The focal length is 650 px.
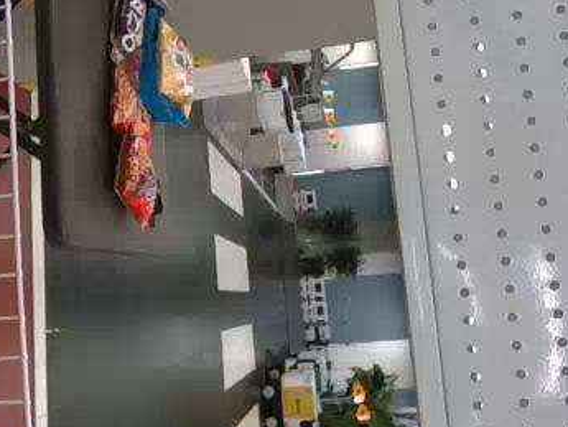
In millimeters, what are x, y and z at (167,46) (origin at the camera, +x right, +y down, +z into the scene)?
(-288, -411, 1561)

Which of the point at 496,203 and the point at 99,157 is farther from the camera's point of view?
the point at 99,157

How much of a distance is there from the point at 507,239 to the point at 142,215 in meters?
1.122

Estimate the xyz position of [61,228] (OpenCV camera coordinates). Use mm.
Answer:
(-390, 26, 1112)

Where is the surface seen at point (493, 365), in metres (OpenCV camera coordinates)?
(0.118, 0.086, 0.386)

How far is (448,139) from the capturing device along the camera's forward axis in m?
0.395

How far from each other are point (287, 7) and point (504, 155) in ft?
5.987

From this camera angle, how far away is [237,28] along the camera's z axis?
220.3cm

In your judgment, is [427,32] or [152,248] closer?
[427,32]

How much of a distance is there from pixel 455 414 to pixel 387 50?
0.218m

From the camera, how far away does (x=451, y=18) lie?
39.7 centimetres

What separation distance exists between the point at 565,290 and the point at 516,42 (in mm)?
148

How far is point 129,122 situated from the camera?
1.382m

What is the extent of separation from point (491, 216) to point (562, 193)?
42mm

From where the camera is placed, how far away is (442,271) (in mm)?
392

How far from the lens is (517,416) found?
1.259ft

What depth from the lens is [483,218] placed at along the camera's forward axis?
391 mm

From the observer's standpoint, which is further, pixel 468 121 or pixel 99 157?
pixel 99 157

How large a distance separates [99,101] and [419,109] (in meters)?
1.072

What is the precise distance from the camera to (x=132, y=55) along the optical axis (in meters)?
1.471

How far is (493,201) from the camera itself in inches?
15.40
